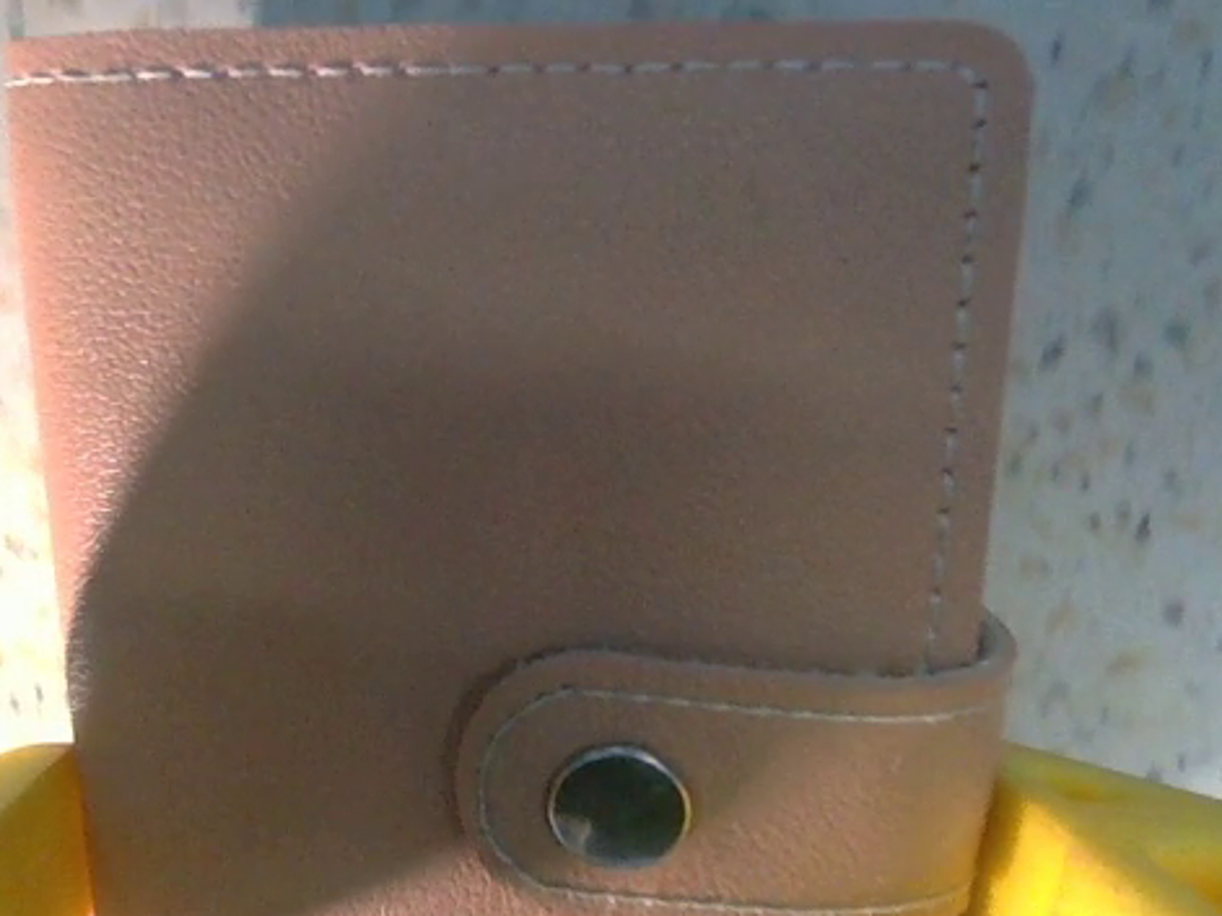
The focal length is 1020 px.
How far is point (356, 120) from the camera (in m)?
0.067
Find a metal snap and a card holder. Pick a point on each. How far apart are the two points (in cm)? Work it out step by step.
Metal snap: at (618, 803), depth ~ 7.2 cm
Card holder: at (520, 437), depth ~ 7.0 cm
Offset across the image ~ 2.7 cm
Depth offset = 7.2 - 7.0 = 0.2 cm
Distance = sqrt(offset across the image**2 + depth offset**2) = sqrt(2.7**2 + 0.2**2) = 2.7 cm
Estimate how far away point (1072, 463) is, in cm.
9.4
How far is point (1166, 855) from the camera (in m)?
0.068
